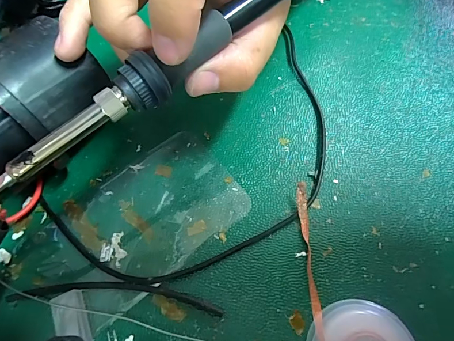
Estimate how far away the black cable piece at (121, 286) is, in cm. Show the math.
Edge pixels: (22, 292), (224, 313)
Physical size: about 10.4 cm
Size in the image = sqrt((224 - 22)^2 + (313 - 292)^2) = 203 px
Focal length: about 330 px
Depth = focal length * physical size / size in the image = 330 * 10.4 / 203 = 16.9 cm
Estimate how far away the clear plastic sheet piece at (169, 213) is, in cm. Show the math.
Edge pixels: (90, 251), (212, 153)
Physical size: about 9.0 cm
Size in the image = sqrt((212 - 90)^2 + (251 - 153)^2) = 156 px
Depth = focal length * physical size / size in the image = 330 * 9.0 / 156 = 19.0 cm
